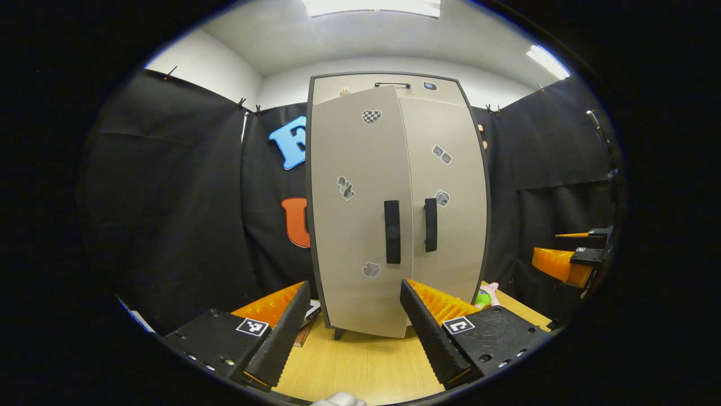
[request] Check whether the distance from the camera to the point at [459, 158] is below 20 centimeters. True or false?
[reply] false
[request] What is the range offset of the point at [283, 248] behind the point at [312, 104]? Reply in plain English.
[reply] Along the optical axis, the point at [283, 248] lies beyond the point at [312, 104] by 47.3 centimeters.
[request] How far does the point at [459, 292] sit from the point at [325, 195]? Reply in plain English.
[reply] Straight-line distance, the point at [325, 195] to the point at [459, 292]: 48.5 centimeters.
[request] Which is the more faraway one, the point at [459, 292] or the point at [235, 136]? Reply in plain English.
[reply] Comparing how far the point at [459, 292] and the point at [235, 136] are from the camera, the farther is the point at [235, 136].
[request] Let me check the distance from the point at [235, 136] to the point at [280, 238]. Reply in plain English.
[reply] The distance separating the point at [235, 136] and the point at [280, 238] is roughly 73.5 centimeters.
